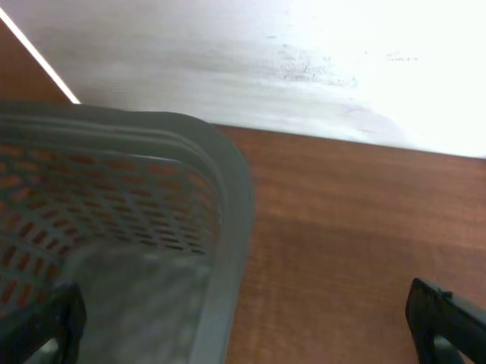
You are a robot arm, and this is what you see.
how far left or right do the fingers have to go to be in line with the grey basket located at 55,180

Left: 18.6cm

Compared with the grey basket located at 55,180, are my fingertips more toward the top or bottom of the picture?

Bottom

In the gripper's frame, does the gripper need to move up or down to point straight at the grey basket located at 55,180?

Down

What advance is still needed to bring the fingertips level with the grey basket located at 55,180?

21.3cm

